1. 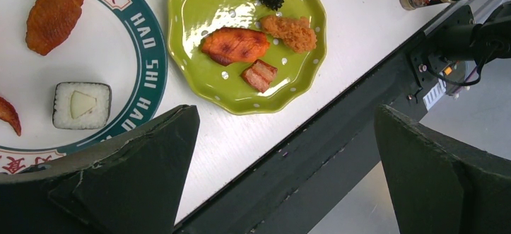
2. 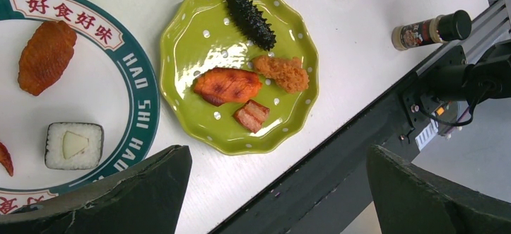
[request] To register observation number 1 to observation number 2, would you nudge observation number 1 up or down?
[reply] down
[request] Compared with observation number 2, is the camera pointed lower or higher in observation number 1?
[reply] lower
